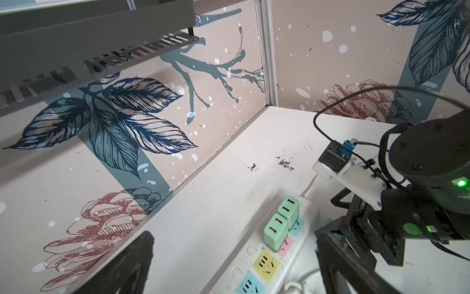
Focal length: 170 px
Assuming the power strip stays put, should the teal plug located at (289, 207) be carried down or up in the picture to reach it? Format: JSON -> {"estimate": "down"}
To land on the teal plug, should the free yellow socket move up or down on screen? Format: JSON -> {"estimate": "up"}
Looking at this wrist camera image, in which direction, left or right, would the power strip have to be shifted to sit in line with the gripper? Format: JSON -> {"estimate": "left"}
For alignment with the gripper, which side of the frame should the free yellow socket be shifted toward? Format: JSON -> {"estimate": "left"}
